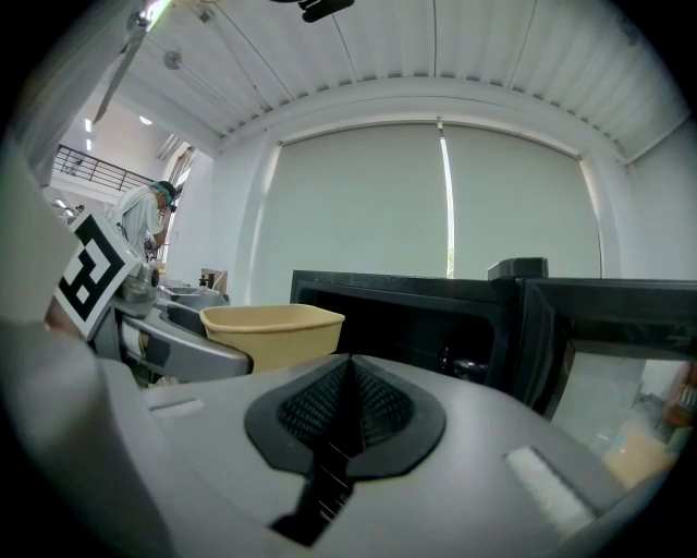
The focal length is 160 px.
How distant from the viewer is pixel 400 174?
3.775 feet

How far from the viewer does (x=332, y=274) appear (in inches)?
10.68

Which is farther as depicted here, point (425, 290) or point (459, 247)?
point (459, 247)

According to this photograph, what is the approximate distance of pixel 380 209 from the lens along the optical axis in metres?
1.18

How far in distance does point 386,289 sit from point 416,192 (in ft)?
3.93

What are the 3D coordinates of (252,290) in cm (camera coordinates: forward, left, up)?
(150.1, 97.6, -14.7)

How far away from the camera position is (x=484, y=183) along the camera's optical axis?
954 millimetres

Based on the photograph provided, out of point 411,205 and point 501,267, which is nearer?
point 501,267

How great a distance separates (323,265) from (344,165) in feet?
3.00

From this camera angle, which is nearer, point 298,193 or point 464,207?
point 464,207

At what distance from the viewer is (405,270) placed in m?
1.10

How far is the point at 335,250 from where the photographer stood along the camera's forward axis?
49.64 inches

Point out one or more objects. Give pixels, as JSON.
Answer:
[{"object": "container", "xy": [272, 331]}]

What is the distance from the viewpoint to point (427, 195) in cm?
108.3

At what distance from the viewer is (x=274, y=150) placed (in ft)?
5.02

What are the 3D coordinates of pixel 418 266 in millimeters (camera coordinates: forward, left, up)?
(1077, -472, 64)

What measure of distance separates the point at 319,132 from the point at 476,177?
1.55 metres

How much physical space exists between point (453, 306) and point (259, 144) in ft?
7.47
